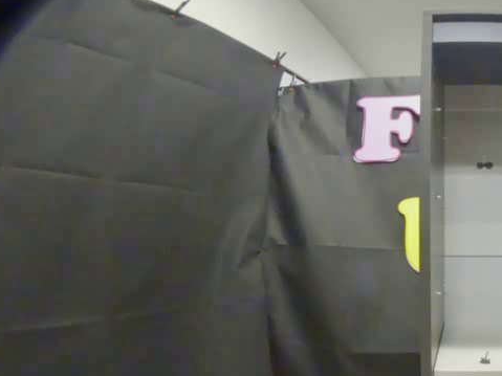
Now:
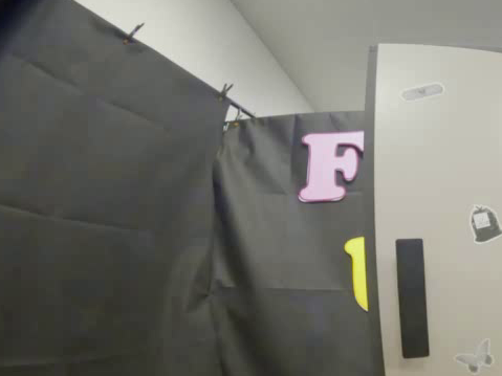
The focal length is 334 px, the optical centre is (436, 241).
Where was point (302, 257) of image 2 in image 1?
[356, 216]
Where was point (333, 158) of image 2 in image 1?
[389, 121]
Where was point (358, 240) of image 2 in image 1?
[413, 200]
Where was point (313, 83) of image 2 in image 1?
[366, 50]
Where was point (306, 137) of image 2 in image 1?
[361, 101]
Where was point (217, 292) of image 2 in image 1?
[269, 250]
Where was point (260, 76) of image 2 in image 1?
[312, 45]
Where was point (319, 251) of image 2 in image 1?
[373, 211]
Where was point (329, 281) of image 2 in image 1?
[382, 240]
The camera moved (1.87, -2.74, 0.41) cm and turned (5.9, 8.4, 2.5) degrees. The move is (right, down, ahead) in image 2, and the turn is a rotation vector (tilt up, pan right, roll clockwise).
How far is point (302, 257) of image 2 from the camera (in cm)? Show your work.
Match in image 1: (356, 216)
Lens distortion: too large to triangulate
Estimated depth ≈ 115.2 cm
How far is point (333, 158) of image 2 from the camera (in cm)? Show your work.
Match in image 1: (389, 121)
Lens distortion: too large to triangulate
Estimated depth ≈ 131.8 cm
